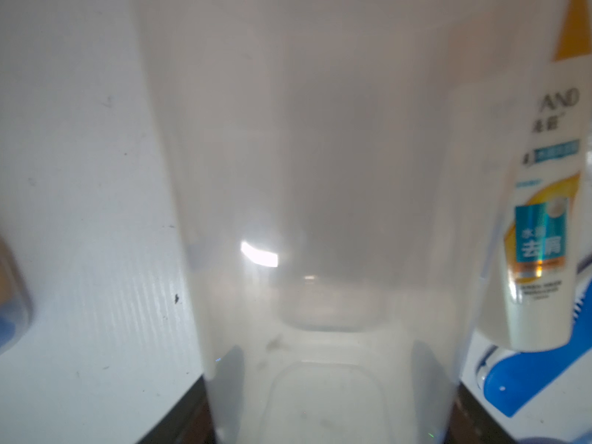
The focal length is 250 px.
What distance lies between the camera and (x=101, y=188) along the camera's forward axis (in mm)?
128

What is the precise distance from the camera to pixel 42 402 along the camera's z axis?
6.47 inches

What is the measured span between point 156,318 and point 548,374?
211 mm

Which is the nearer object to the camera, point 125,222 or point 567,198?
point 567,198

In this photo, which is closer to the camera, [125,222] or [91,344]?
[125,222]

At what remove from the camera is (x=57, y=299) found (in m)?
0.146

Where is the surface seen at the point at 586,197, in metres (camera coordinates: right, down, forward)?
(0.138, -0.011, 0.102)

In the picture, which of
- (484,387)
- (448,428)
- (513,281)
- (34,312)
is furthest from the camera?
(34,312)

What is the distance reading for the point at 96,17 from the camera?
110 mm

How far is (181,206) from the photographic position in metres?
0.128

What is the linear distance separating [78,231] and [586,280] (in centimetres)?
25.4

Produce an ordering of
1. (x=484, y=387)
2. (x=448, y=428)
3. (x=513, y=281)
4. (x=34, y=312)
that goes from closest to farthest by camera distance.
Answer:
(x=448, y=428), (x=513, y=281), (x=484, y=387), (x=34, y=312)

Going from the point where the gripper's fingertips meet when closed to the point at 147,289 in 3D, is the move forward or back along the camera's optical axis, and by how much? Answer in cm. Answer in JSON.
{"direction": "forward", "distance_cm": 4.4}

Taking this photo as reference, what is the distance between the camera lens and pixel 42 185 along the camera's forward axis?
13.1 centimetres

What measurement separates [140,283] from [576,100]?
20.1 centimetres

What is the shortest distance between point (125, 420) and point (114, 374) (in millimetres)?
30

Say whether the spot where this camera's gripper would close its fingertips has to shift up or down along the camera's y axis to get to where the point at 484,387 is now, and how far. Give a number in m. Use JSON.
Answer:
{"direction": "down", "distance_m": 0.036}

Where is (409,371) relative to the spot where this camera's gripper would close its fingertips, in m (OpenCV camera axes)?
(0.050, 0.026, 0.033)

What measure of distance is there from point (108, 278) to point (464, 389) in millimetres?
162

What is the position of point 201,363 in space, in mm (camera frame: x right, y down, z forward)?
(-52, 74, 148)

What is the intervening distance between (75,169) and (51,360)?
105 millimetres

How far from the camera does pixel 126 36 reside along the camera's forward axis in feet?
0.363

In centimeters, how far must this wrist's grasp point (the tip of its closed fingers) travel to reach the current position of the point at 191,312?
8.0

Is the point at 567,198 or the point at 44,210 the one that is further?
the point at 44,210

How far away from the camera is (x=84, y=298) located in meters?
0.144

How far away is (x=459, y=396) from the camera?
0.066m

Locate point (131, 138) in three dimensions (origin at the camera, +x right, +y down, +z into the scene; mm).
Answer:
(-73, -35, 121)
